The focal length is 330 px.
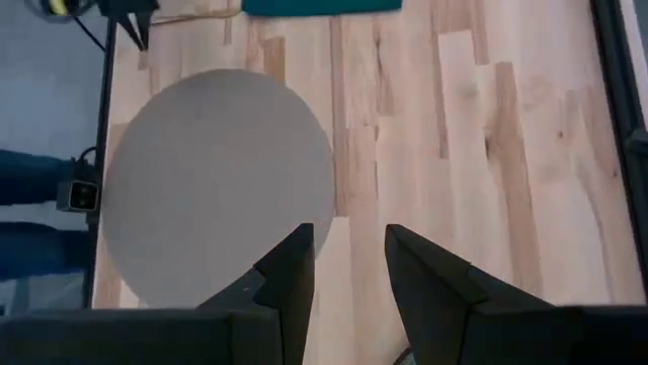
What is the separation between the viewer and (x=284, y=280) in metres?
0.067

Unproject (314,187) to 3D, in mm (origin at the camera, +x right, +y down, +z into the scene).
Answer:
(-10, 6, 452)

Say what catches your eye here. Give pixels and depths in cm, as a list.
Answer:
- placemat (219, 183): 48.5 cm

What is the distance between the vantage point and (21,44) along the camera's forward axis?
1.749 m

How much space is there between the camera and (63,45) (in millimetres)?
1677

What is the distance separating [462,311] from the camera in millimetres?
61

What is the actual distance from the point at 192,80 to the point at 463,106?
409mm

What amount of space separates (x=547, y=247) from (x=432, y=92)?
0.766ft

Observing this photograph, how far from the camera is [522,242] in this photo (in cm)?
38.4

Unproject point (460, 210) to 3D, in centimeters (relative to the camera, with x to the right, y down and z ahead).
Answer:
(17.1, 3.4, 40.6)

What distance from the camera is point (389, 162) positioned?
1.428 feet

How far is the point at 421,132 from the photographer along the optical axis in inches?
17.03

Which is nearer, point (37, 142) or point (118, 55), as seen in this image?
point (118, 55)

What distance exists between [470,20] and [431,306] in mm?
479

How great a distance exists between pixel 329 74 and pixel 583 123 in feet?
1.069

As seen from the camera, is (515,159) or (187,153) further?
(187,153)

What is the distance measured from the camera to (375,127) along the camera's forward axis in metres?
0.448

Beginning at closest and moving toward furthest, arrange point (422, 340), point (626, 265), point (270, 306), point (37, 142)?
point (270, 306)
point (422, 340)
point (626, 265)
point (37, 142)
